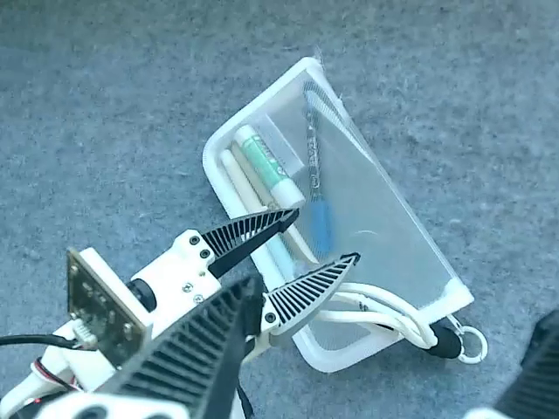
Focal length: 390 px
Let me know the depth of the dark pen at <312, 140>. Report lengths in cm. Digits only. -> 32.3
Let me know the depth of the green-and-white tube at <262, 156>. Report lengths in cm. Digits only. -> 33.6
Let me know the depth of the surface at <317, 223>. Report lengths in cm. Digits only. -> 31.2
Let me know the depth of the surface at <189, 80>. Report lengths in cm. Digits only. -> 38.0
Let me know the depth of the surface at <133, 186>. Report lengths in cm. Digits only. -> 38.6
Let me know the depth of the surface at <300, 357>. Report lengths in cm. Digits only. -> 30.2
